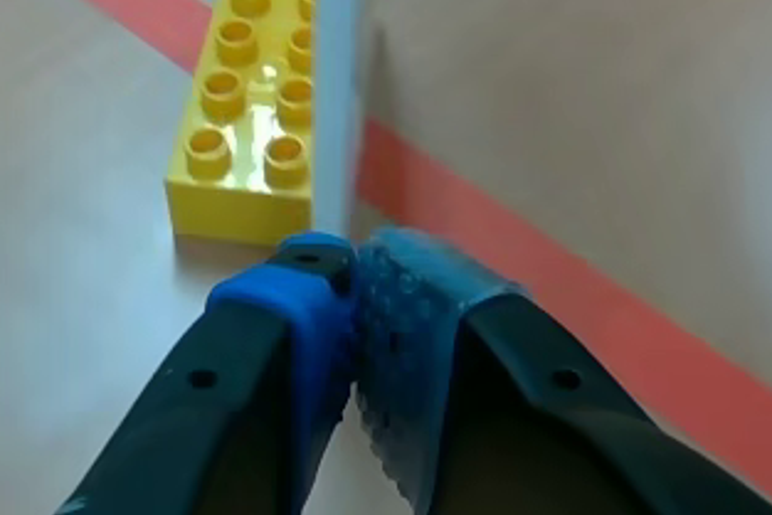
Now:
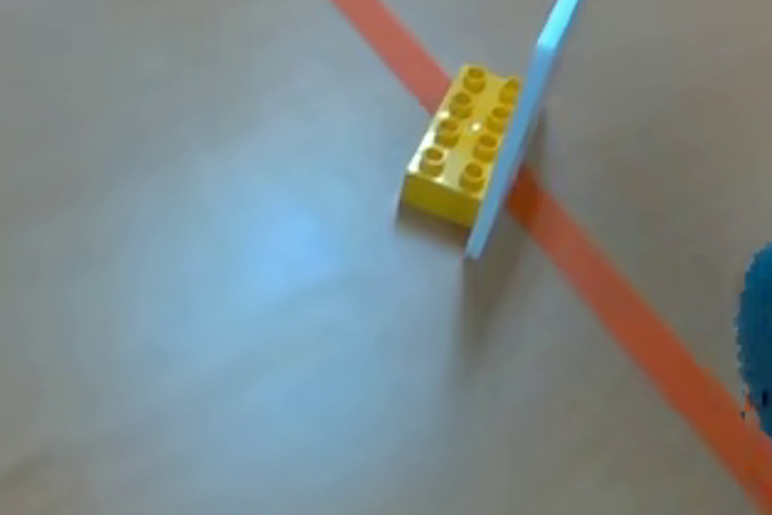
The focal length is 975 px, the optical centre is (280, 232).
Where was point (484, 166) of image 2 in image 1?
[300, 137]
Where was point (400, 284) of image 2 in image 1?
hidden
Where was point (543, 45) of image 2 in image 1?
out of view
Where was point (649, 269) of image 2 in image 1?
[613, 233]
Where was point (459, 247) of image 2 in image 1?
hidden
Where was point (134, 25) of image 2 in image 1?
out of view
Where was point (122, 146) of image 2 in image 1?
out of view
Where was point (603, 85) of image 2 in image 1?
out of view
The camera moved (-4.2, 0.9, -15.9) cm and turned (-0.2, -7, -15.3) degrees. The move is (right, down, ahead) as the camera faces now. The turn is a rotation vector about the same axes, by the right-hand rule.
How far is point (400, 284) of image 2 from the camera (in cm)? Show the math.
Match in image 1: hidden, so can't triangulate
Depth by eye: about 35.2 cm
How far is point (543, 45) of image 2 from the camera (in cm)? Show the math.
Match in image 1: out of view, so can't triangulate
Depth by eye: about 28.3 cm
